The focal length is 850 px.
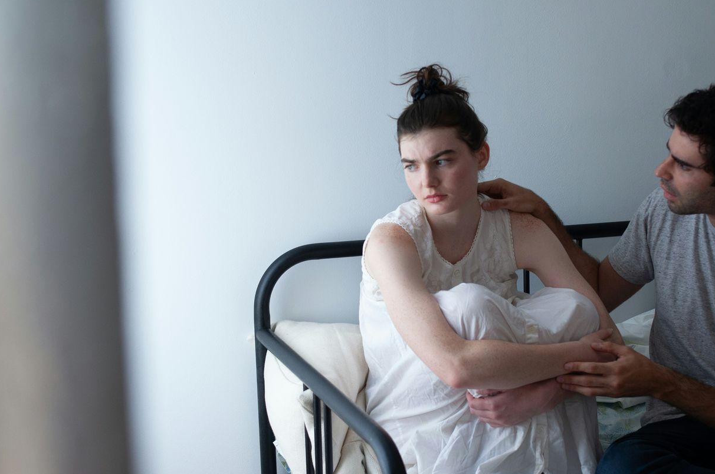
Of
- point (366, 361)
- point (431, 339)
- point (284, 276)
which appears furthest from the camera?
point (284, 276)

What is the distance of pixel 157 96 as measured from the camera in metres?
1.98

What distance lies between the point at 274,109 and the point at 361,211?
13.2 inches

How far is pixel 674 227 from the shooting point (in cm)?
181

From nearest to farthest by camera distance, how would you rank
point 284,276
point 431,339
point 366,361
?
point 431,339 → point 366,361 → point 284,276

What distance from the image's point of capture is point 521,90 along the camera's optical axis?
227 centimetres

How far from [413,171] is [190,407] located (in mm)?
844

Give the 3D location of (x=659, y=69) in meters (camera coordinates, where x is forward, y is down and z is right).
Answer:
(2.38, -0.47, 0.85)

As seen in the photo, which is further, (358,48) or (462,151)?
(358,48)

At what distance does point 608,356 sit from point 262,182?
932 mm

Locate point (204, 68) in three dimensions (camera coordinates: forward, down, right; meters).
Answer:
(2.01, -0.39, -0.36)

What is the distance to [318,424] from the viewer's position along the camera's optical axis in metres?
1.54

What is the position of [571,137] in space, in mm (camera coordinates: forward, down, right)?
(2337, -273, 589)

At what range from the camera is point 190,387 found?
6.83 feet

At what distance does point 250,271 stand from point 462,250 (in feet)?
1.88

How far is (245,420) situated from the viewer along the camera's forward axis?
6.98 ft

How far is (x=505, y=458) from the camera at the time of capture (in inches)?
60.4

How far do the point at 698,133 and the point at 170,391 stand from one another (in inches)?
52.0

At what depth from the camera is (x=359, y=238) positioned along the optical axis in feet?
7.12

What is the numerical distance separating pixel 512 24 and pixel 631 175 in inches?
21.9

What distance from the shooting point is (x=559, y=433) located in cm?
159

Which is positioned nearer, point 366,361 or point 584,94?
point 366,361

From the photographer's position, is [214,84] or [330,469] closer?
[330,469]
